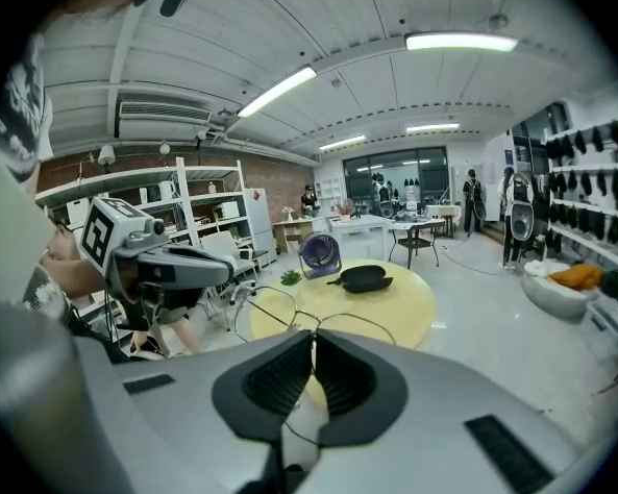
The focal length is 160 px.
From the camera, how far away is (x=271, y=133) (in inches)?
125.74

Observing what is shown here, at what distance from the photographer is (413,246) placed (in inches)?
72.16

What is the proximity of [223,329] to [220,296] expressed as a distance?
76.9 cm

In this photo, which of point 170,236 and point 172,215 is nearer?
point 170,236

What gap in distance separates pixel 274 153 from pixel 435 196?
15.582ft

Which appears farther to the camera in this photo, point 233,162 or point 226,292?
point 233,162

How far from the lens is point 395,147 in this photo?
13.238ft

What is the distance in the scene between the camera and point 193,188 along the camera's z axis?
2342mm

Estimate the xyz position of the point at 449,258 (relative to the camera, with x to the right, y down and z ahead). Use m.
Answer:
(2.214, 0.175, 1.975)

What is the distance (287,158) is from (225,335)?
4.313m

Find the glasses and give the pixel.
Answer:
[316,324]

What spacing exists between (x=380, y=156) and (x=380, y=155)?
1.33 inches

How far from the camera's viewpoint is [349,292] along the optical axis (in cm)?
49.5

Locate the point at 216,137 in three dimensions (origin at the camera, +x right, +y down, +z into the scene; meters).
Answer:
(-1.602, -1.902, 2.191)

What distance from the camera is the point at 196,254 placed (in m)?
0.190

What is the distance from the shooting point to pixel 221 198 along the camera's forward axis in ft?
8.049

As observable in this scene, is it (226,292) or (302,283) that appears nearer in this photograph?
(302,283)

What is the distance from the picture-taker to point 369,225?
152.5 cm
